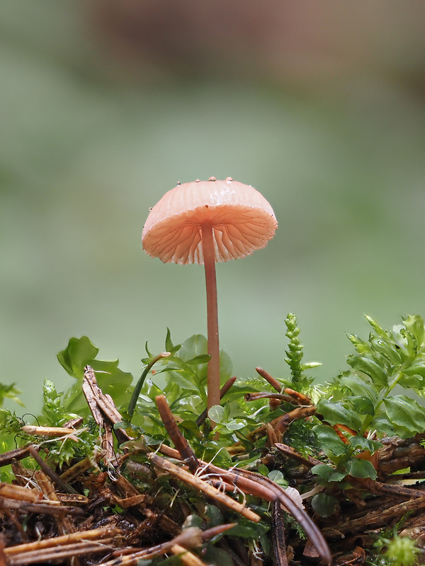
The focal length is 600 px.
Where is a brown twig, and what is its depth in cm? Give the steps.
Position in the image: (202, 486)
Edges: (149, 453), (259, 520)
Size in the image = sqrt((259 - 149)**2 + (520 - 453)**2) = 129 px
True size ~ 1.5 cm
Distance from the camera = focal length * true size / size in the image = 600 * 1.5 / 129 = 7.0 cm
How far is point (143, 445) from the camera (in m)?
0.07
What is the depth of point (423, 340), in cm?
8.1
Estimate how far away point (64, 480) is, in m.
0.08
